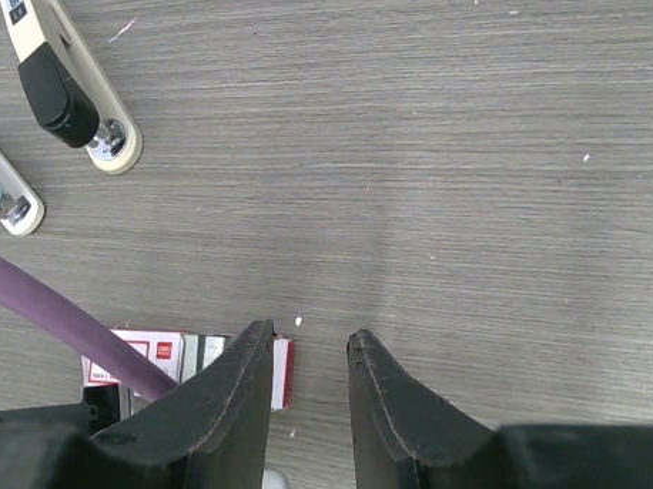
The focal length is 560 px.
1. How far should you strafe to line up with the stapler at (77, 106)? Use metres. Use a full sentence.
Measured left/right from the fingertips, the stapler at (77, 106) sits 0.136 metres to the left.
2. fingertips to the stapler at (77, 106), forward component along the approach axis only? Use metres. Use a full sentence.
To be level with the stapler at (77, 106), the gripper must still advance 0.193 metres.
